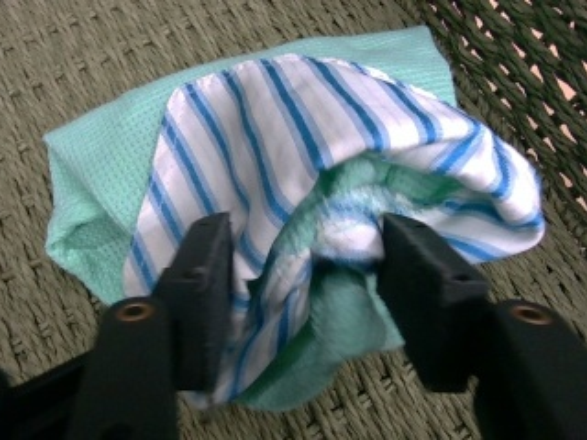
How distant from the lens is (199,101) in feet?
0.378

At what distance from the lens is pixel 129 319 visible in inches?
2.48

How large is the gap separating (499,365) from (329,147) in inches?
2.01

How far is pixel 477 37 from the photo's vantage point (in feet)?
0.547

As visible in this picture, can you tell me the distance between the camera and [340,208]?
0.324 feet

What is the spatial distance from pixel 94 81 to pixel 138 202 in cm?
9.0

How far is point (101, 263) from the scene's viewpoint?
133mm

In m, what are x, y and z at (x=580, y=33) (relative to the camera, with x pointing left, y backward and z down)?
(-0.092, -0.132, -0.060)

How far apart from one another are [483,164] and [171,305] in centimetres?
7.5

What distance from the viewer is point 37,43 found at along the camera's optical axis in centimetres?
17.3

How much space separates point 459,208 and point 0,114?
18.3cm

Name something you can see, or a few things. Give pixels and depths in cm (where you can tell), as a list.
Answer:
- mint-green cloth (103, 175): 12.1 cm
- blue-and-white striped cloth (296, 120)

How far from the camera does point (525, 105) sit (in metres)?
0.164

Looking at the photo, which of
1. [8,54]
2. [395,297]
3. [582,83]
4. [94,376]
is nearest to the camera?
[94,376]

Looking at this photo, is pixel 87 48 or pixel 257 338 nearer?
pixel 257 338

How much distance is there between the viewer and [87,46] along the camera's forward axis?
0.175 m

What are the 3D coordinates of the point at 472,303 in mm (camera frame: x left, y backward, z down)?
(-31, -71, 15)
